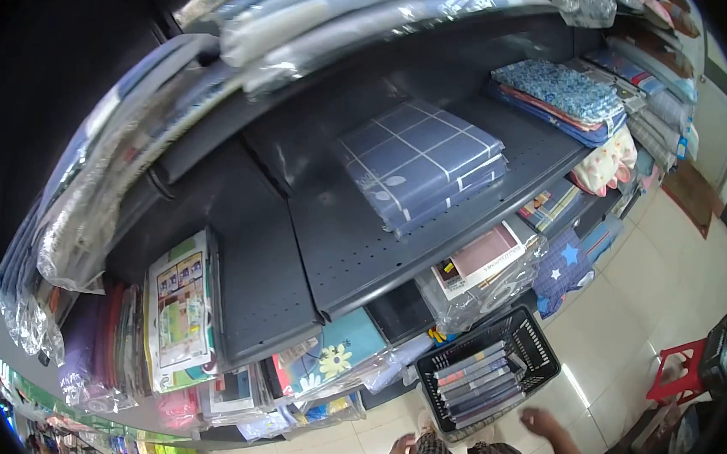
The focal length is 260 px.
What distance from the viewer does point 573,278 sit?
71.8 cm

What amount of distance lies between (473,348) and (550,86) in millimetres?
927

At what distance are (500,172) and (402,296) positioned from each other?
0.446m

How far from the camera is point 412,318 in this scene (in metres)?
0.671

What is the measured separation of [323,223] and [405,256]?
0.197m

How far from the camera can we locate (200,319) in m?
0.427

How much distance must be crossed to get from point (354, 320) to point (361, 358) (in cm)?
10.2

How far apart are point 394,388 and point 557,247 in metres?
0.954

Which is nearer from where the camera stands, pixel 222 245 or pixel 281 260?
pixel 281 260

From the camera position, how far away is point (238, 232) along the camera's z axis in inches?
24.53

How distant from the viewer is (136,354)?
45.1 cm

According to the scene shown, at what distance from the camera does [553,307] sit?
0.748m

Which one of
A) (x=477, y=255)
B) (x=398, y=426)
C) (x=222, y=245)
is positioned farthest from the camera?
(x=398, y=426)

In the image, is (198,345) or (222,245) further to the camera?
(222,245)

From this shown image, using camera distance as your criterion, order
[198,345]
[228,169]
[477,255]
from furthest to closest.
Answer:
[228,169] → [477,255] → [198,345]

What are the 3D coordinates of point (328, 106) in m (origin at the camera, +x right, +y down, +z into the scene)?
(-0.089, -0.313, 0.625)

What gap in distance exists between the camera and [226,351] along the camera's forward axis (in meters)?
0.410

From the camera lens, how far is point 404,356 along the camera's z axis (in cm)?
84.6

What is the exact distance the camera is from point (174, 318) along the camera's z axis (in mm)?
447

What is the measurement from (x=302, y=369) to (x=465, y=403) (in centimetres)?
51.8

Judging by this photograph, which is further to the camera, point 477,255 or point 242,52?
point 477,255

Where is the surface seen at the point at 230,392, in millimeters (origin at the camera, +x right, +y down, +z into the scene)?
(-408, 512, 610)

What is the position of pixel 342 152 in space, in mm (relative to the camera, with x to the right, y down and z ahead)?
(-44, -155, 526)
